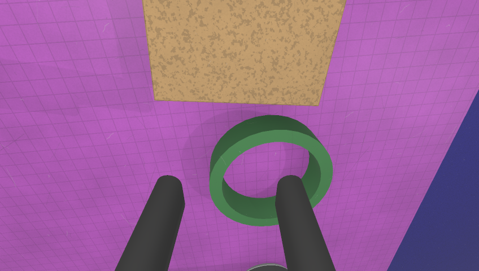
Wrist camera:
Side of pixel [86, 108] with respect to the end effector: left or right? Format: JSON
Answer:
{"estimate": "left"}
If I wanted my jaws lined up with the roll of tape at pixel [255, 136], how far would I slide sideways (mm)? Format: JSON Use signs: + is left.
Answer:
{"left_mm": -15}
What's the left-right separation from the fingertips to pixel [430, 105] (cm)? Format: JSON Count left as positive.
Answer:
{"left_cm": -15.6}
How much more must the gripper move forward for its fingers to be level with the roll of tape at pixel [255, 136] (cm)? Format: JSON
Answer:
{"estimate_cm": 5.5}
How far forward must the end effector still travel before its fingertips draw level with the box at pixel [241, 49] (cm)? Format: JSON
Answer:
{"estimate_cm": 5.3}
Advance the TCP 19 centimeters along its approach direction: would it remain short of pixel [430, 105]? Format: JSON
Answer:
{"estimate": false}
